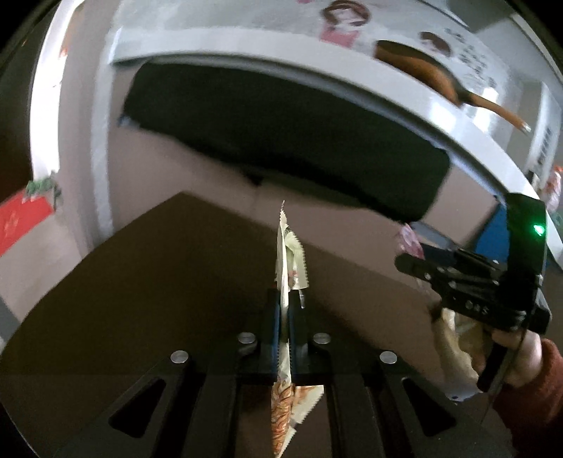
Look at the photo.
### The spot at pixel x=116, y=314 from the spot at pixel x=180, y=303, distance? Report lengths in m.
About 0.082 m apart.

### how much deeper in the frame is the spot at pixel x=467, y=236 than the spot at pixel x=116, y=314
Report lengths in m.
Looks like 0.138 m.

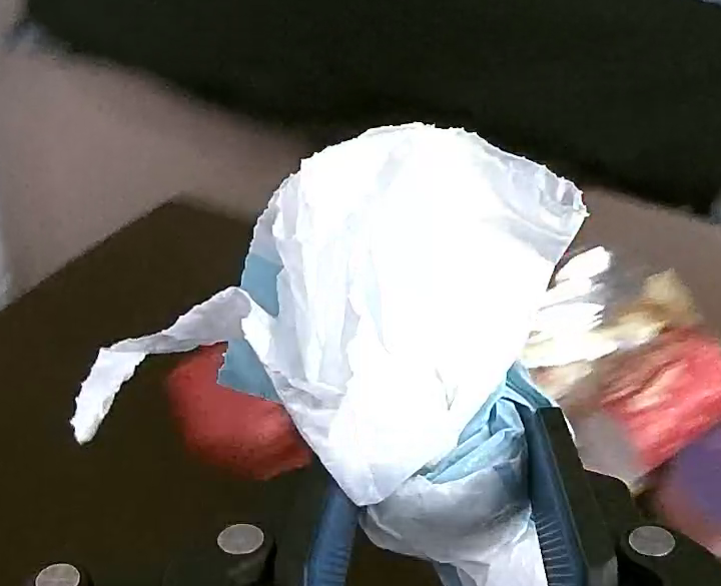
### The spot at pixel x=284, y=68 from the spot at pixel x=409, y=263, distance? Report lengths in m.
About 0.388 m apart.

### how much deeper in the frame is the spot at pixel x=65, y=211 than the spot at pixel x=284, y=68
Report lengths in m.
Looks like 0.217 m.

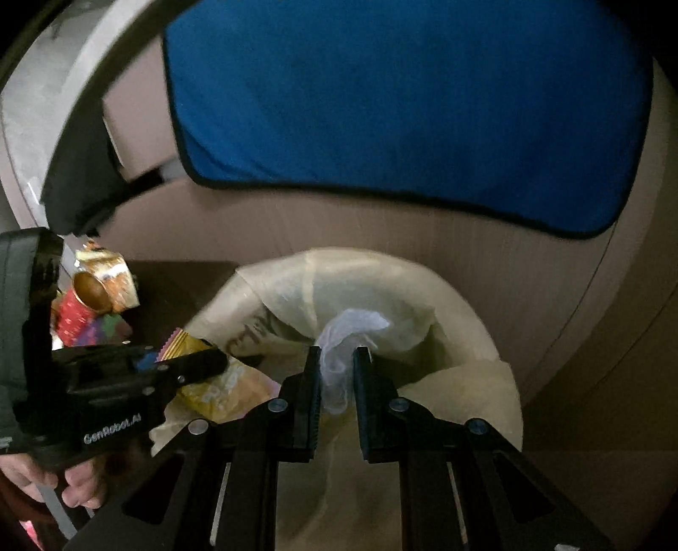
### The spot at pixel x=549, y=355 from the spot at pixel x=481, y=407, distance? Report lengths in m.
About 0.248 m apart.

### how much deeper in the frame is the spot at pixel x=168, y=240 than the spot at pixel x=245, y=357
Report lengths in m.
Looks like 0.099 m.

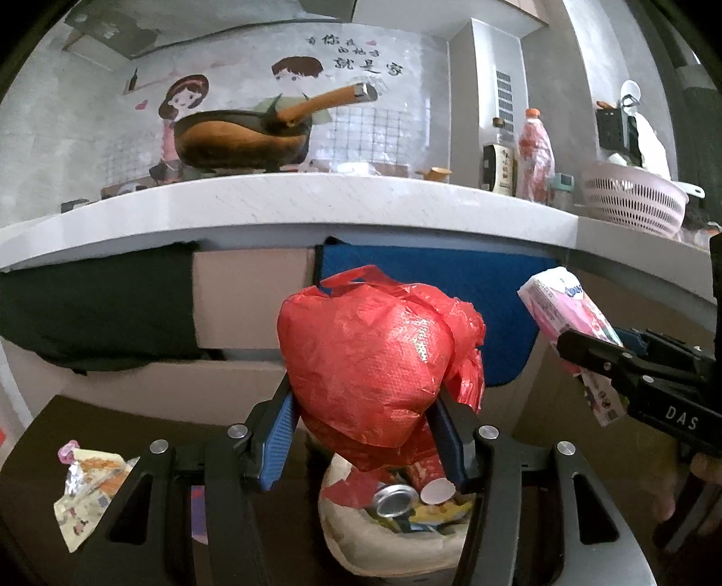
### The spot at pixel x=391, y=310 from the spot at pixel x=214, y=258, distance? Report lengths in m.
About 0.273 m apart.

